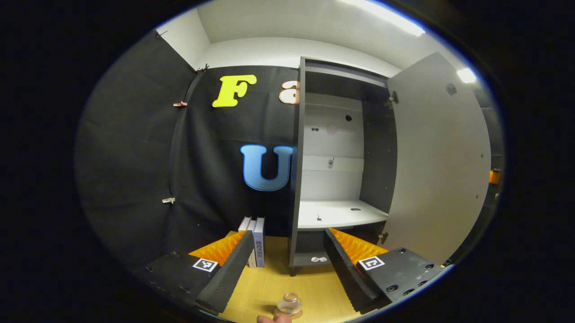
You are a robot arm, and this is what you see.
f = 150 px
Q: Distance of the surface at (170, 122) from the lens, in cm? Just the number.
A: 66.9
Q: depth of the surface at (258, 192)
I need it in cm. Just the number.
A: 84.8
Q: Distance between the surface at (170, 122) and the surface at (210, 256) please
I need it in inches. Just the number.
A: 39.2
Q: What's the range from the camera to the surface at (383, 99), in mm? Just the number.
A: 471
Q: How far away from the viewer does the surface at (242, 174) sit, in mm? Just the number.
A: 843
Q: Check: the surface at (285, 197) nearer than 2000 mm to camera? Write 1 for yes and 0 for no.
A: 1
